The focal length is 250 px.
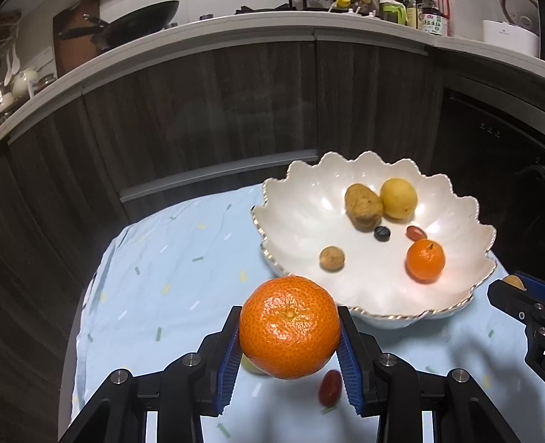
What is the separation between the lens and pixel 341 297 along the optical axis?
9.28 inches

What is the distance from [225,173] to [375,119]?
451mm

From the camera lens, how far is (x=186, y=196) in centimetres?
68.5

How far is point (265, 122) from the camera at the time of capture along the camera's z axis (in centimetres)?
60.7

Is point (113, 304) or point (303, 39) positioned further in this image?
point (303, 39)

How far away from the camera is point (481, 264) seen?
7.40 inches

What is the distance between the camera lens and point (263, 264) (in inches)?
11.67

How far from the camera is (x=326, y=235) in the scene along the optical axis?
1.043ft

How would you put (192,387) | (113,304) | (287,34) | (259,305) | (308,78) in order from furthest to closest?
1. (308,78)
2. (287,34)
3. (113,304)
4. (259,305)
5. (192,387)

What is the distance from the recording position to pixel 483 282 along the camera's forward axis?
162 millimetres

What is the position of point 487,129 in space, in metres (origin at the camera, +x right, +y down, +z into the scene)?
(0.537, -0.259, 0.433)

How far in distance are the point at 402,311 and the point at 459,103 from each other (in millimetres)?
653

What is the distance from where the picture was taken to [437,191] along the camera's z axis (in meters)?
0.302

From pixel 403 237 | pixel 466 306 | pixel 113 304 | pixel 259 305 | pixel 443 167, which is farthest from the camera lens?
pixel 443 167

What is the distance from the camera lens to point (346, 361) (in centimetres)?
7.8

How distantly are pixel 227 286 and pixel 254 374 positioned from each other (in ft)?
0.355

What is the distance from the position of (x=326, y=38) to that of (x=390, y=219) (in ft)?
1.569

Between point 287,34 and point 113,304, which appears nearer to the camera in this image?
point 113,304

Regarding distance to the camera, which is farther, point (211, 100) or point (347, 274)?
point (211, 100)

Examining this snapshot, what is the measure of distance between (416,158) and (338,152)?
0.305 metres

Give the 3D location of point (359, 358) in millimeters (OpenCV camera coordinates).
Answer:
(27, 43, 67)

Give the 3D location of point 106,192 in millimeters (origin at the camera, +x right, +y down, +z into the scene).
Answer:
(-483, -96, 614)
